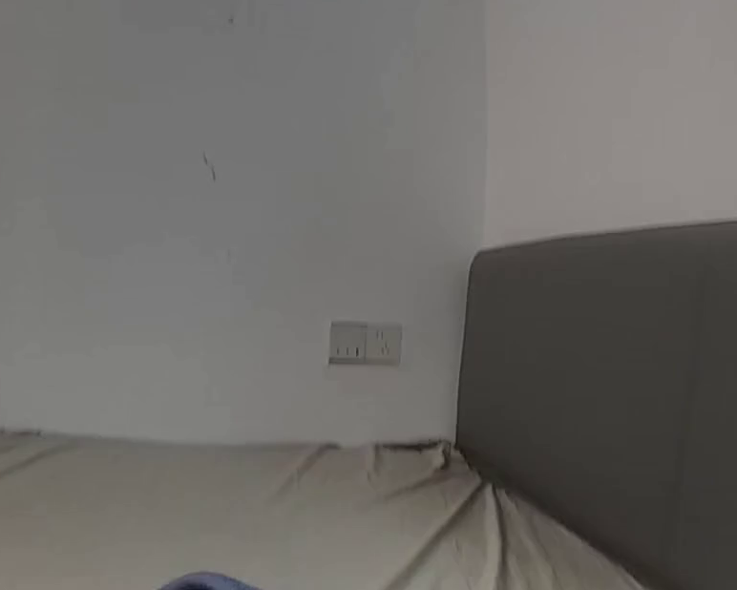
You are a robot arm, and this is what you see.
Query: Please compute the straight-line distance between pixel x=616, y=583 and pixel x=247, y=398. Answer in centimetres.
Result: about 88.6 centimetres
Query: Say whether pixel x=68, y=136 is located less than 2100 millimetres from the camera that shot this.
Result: yep
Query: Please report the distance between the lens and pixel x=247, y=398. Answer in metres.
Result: about 1.231 metres
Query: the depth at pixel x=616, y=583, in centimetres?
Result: about 63.7 centimetres
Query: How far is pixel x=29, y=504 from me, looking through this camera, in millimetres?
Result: about 706 millimetres
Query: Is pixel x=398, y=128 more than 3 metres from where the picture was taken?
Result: nope
